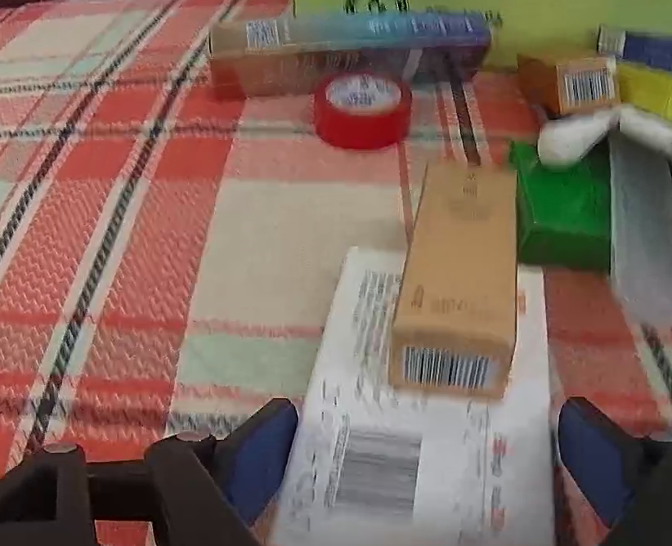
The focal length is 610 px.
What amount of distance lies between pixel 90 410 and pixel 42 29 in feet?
1.12

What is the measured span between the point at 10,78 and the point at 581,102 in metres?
0.34

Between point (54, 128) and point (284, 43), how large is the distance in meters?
0.13

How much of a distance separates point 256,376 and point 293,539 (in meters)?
0.07

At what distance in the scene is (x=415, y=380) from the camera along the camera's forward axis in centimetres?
15.1

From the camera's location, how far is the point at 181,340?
0.652 ft

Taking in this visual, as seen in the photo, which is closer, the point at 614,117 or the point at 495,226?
the point at 495,226

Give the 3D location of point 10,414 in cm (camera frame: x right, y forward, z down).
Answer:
(-10.7, 17.4, 4.5)

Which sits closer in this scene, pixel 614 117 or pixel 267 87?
pixel 614 117

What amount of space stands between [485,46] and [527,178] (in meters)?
0.11

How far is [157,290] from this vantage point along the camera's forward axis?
21.5 cm

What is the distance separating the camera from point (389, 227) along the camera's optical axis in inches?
9.47

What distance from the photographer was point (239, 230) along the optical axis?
239mm

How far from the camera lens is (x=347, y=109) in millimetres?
271

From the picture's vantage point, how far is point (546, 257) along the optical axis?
0.22 m

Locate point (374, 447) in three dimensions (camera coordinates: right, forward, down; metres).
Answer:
(0.008, 0.143, 0.042)

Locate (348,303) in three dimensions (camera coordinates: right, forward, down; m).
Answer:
(0.004, 0.177, 0.009)

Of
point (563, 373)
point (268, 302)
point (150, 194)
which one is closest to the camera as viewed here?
point (563, 373)

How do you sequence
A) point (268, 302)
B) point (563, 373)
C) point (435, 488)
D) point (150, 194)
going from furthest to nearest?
point (150, 194) > point (268, 302) > point (563, 373) > point (435, 488)

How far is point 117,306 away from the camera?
0.685 feet

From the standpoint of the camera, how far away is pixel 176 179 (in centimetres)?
26.2

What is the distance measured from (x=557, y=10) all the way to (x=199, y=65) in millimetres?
212

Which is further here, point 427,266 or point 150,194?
point 150,194
